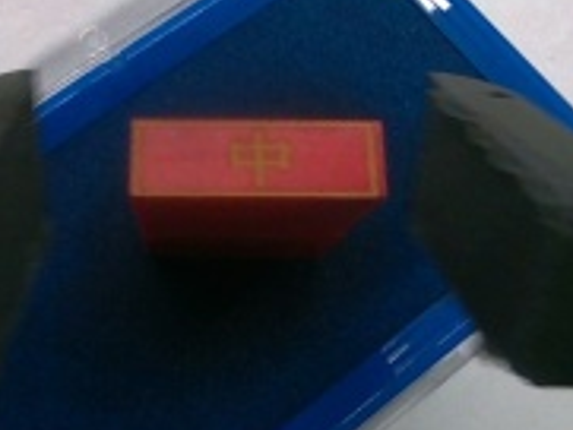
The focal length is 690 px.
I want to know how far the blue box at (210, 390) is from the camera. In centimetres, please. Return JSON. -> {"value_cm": 12.1}
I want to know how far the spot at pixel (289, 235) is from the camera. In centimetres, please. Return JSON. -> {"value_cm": 11.2}
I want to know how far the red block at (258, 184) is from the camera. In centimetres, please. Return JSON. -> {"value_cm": 8.9}
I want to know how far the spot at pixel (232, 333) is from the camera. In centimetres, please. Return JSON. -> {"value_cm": 12.4}
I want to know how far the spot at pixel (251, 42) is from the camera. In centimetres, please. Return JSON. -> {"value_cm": 13.9}
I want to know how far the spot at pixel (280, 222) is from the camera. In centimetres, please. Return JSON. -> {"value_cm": 10.3}
